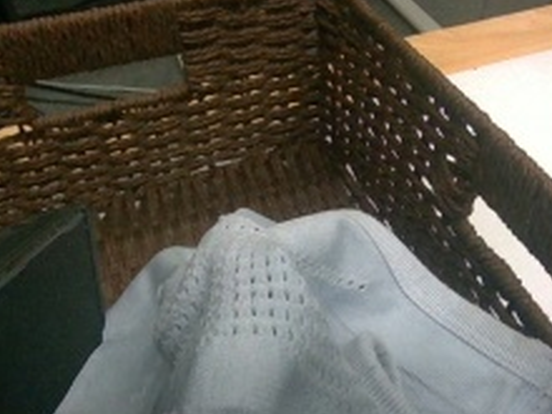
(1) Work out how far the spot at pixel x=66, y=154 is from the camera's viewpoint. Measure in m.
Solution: Roughly 0.310m
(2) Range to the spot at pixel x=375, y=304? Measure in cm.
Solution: Roughly 18.9cm
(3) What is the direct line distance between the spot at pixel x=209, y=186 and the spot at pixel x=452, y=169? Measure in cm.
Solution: Roughly 16.6cm
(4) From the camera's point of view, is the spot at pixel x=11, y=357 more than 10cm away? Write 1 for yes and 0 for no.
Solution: 0
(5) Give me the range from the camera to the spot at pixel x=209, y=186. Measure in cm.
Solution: Roughly 34.5cm
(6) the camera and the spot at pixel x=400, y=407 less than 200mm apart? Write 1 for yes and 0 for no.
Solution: 1
